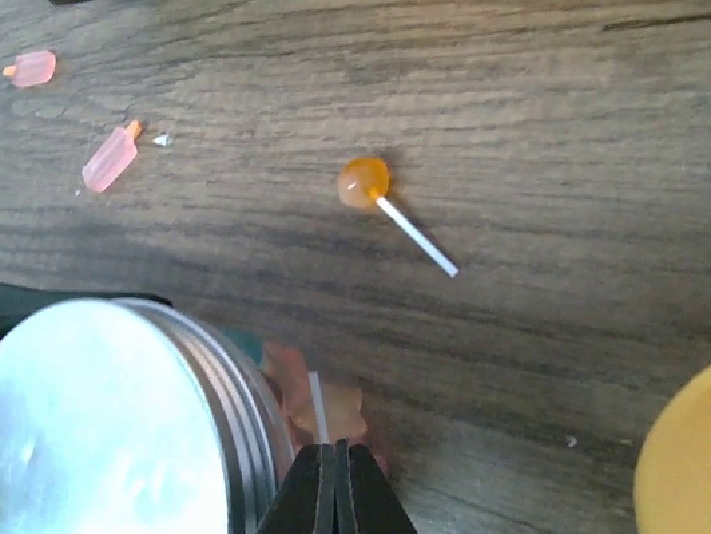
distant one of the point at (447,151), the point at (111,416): the point at (447,151)
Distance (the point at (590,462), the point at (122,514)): 10.0cm
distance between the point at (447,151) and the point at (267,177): 6.1cm
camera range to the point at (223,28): 19.9cm
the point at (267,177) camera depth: 17.6cm
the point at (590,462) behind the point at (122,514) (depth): 2.6cm
